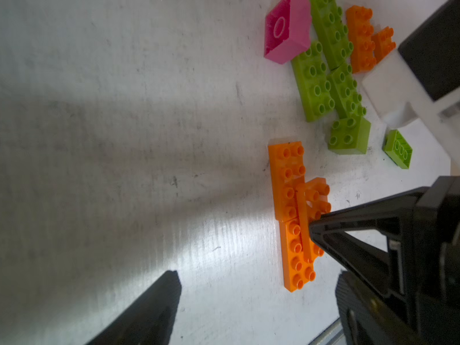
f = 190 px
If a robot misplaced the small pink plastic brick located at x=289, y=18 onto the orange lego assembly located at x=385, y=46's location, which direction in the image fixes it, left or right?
left
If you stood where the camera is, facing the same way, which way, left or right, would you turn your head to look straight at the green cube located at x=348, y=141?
right
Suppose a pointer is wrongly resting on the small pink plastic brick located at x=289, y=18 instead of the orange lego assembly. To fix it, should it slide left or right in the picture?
right
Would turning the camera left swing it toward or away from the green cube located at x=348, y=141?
away from
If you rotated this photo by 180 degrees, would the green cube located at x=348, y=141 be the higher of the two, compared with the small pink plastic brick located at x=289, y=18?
yes
